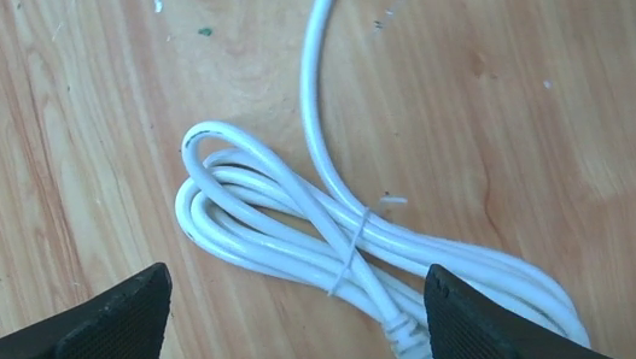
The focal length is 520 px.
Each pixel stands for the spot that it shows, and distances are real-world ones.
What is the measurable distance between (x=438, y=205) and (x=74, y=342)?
15.8 centimetres

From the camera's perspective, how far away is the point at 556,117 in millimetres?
213

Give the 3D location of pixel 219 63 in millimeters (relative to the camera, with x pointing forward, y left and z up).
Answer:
(230, 43, 51)

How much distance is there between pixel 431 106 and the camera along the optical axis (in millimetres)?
219

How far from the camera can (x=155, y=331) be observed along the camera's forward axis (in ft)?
0.438

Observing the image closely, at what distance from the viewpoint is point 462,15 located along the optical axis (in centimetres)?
21.9

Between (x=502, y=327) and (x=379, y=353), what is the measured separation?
0.130m

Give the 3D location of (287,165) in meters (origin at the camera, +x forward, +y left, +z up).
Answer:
(0.205, 0.012, 0.005)

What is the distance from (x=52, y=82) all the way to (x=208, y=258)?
4.25 inches

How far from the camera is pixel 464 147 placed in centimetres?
21.6

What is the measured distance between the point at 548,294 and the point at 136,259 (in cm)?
17.0

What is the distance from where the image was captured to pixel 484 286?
0.186 metres

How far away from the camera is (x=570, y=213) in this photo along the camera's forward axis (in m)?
0.211

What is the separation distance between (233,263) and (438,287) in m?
0.105

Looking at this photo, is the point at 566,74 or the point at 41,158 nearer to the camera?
the point at 566,74

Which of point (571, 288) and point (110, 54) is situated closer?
point (571, 288)

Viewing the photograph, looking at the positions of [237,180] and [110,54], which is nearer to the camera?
[237,180]

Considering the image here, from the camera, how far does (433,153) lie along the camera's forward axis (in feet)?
0.714

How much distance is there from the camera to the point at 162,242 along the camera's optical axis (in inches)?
9.00

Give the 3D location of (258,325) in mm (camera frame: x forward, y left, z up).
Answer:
(222, 26, -64)

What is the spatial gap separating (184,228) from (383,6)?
0.124 metres
